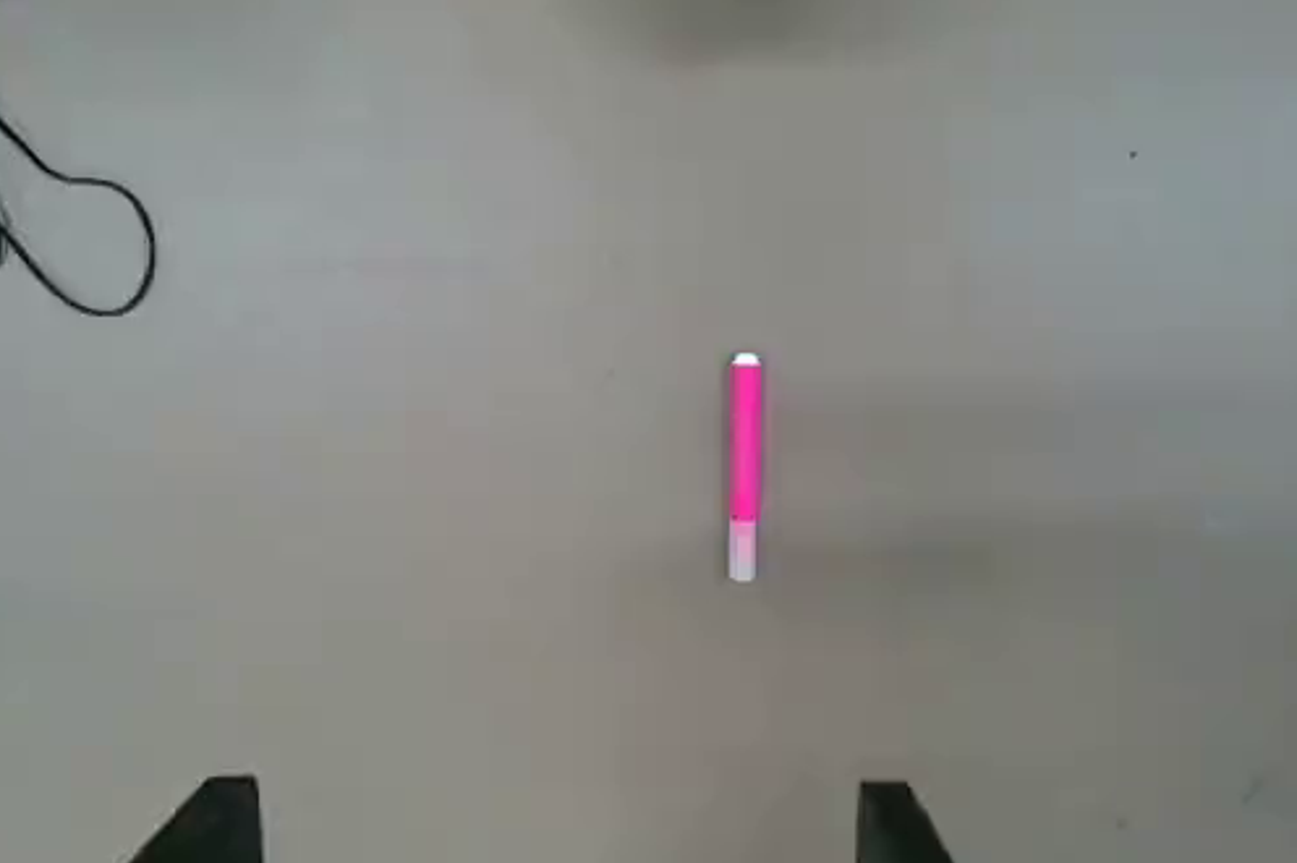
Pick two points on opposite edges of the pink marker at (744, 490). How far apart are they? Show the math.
Physical span ~ 13.3 cm
Endpoints: (742, 582), (747, 354)
Span in the image = sqrt((747 - 742)**2 + (582 - 354)**2) = 228 px
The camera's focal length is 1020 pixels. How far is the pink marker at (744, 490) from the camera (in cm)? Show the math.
Depth = focal length * physical span / span in the image = 1020 * 13.3 / 228 = 59.5 cm
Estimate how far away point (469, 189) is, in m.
0.575
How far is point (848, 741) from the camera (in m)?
0.624
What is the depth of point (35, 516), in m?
0.604
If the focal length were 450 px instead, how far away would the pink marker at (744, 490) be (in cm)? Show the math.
Depth = focal length * physical span / span in the image = 450 * 13.3 / 228 = 26.2 cm
